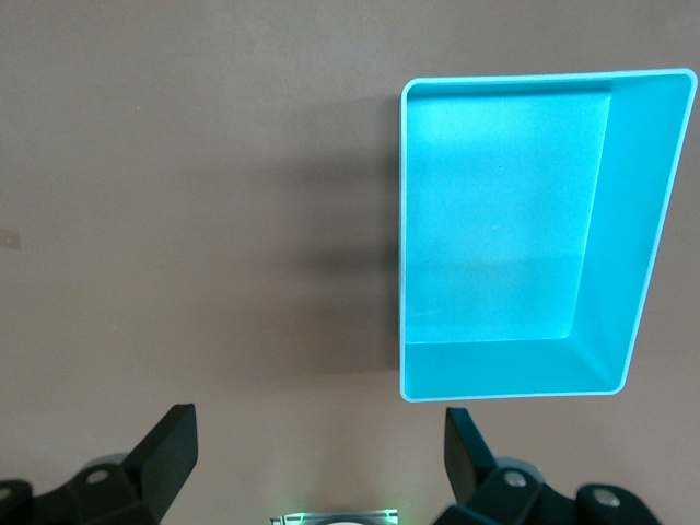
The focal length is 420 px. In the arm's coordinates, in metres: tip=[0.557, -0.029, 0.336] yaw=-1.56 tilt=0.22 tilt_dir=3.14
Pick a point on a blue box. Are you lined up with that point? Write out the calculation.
Blue box: pixel (538, 175)
Where the gripper would land: (340, 218)
Error right in the image ≈ 0.221 m
Error up in the image ≈ 0.046 m
Image right, in the arm's axes = (cos(yaw), sin(yaw)) = (cos(-1.56), sin(-1.56)) = (0.011, -1.000)
Image up, in the arm's axes = (-sin(yaw), cos(yaw)) = (1.000, 0.011)
Move = error right · image right + error up · image up = 0.221 · (0.011, -1.000) + 0.046 · (1.000, 0.011) = (0.048, -0.220) m
Goal = tip + move = (0.557, -0.029) + (0.048, -0.220) = (0.605, -0.249) m
Length of the move = √(0.048² + (-0.220)²) = 0.225 m
Lined up (within 0.02 m)? 0.225 ≥ 0.02, so no
